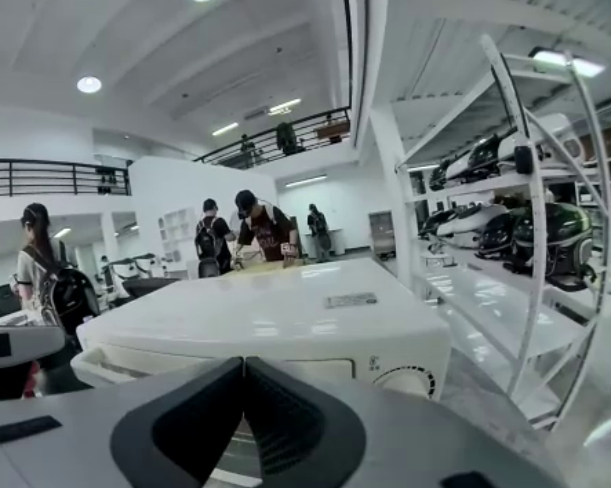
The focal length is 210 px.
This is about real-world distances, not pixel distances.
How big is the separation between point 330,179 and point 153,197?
4.389 meters

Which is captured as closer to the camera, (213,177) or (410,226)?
(410,226)

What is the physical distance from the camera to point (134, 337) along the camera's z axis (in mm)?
150

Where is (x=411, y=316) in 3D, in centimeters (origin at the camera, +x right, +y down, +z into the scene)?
(8.1, 5.2, 15.0)

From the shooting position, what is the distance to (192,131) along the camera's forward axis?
5567mm

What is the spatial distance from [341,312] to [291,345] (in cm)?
5.7

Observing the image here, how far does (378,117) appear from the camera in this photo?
263.3 centimetres

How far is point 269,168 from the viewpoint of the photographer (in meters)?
5.136

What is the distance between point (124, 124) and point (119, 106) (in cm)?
53.8

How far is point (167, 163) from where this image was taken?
3.786 meters

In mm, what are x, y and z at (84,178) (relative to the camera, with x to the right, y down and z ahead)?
(-4696, -1585, 2800)

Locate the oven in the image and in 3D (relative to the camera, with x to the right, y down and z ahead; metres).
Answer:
[280,324], at (-0.019, 0.068, 0.167)

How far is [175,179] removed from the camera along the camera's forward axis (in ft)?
12.374

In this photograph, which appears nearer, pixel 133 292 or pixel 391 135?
pixel 133 292

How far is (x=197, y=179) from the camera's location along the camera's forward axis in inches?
149.00

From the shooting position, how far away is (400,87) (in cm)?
256.0

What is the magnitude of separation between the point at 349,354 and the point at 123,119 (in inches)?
261.49

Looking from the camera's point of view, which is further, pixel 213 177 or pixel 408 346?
pixel 213 177
